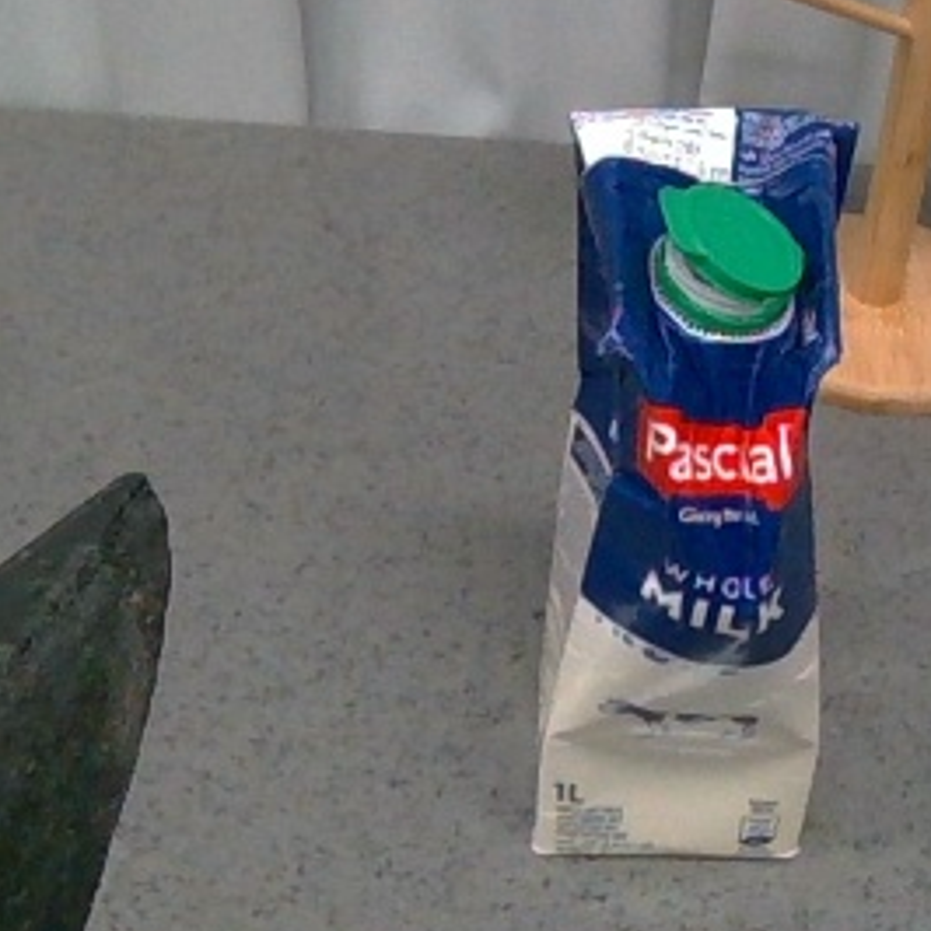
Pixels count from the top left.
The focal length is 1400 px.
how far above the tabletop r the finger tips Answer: 27.8cm
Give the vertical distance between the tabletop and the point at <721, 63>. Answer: 5.8cm
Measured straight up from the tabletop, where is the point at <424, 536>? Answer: 0.0cm
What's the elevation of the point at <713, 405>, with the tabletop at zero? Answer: 16.8cm
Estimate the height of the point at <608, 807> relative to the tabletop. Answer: 2.4cm
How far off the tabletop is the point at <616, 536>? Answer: 13.2cm
